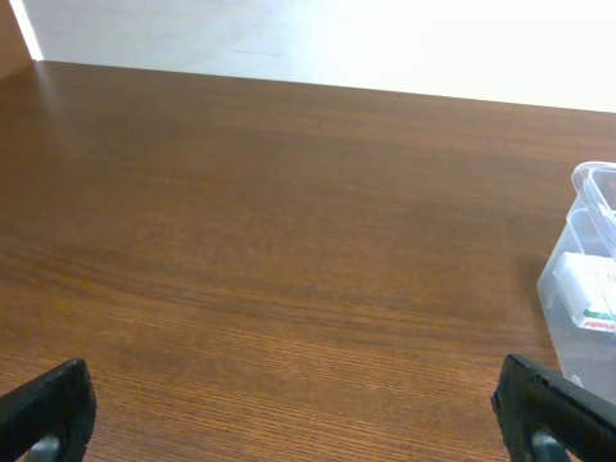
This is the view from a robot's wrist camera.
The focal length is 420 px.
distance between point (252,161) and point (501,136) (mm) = 295
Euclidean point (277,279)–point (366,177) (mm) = 161
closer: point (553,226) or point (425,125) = point (553,226)
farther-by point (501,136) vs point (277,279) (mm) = 181
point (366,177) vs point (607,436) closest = point (607,436)
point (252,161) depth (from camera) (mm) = 436
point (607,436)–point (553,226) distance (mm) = 355
